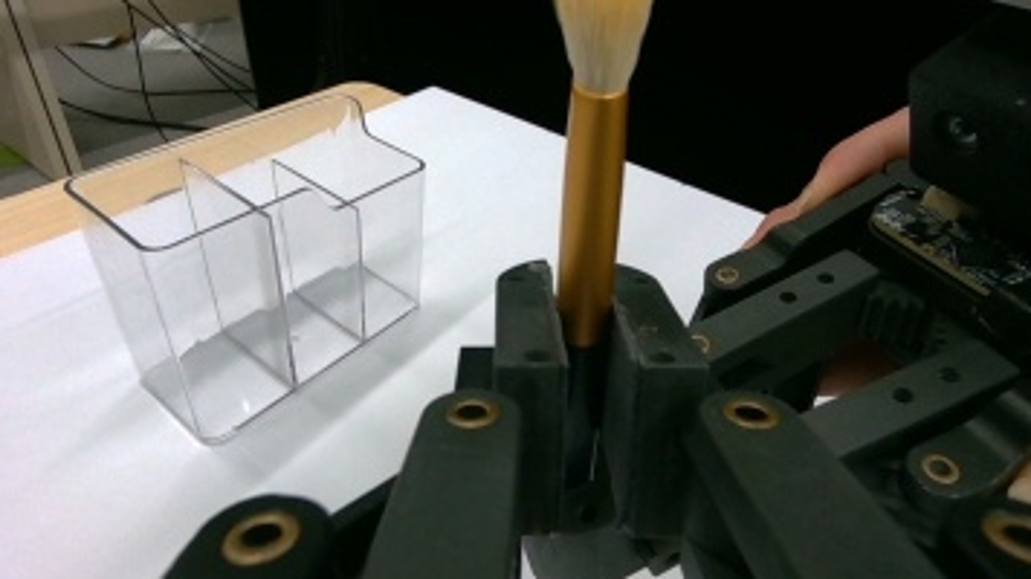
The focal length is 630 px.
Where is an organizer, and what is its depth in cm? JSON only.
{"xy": [253, 224], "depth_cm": 22.2}
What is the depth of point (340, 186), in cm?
30.7
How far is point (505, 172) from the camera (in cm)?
46.9
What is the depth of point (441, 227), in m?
0.402
